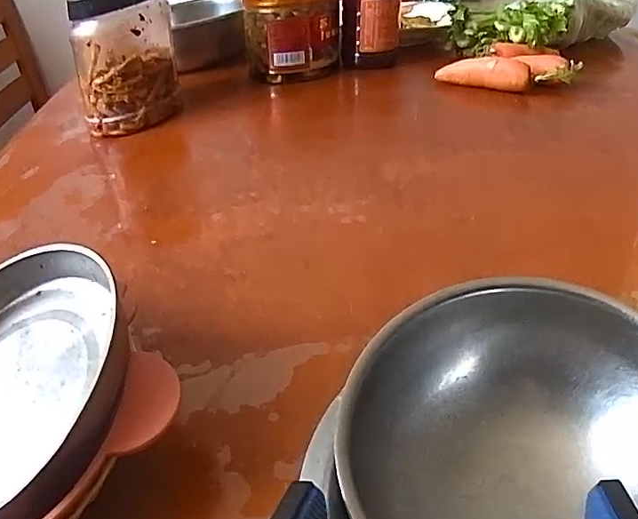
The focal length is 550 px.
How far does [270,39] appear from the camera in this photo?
20.12 inches

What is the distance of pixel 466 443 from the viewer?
15.9cm

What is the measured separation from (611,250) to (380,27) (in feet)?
1.138

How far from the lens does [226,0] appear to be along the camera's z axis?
2.128 ft

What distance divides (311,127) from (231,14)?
222 millimetres

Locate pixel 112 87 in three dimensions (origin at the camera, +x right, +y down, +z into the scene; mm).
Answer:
(-191, -156, 451)

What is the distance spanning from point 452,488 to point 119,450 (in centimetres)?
11.4

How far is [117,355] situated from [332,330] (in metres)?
0.106

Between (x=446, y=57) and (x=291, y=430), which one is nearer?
(x=291, y=430)

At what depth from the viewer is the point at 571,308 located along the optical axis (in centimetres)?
16.6

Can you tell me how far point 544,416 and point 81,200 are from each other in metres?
0.362

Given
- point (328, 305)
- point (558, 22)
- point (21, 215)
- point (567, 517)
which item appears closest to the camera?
point (567, 517)

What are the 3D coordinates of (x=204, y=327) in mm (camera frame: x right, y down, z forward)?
(-58, 32, 270)

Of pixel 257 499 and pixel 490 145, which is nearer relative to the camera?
pixel 257 499

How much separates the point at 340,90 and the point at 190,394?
0.359 metres

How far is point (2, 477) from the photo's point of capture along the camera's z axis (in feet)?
0.600

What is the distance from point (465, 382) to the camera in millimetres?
170

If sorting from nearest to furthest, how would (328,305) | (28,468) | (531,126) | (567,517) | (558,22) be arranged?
(567,517) < (28,468) < (328,305) < (531,126) < (558,22)

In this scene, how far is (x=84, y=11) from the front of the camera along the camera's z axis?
1.350 feet

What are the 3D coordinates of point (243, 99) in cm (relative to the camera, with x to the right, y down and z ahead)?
(-7.7, -15.3, 51.1)

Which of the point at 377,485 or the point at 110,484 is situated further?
the point at 110,484

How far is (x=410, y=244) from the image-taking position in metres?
0.306

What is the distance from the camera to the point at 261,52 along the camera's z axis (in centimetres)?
52.5
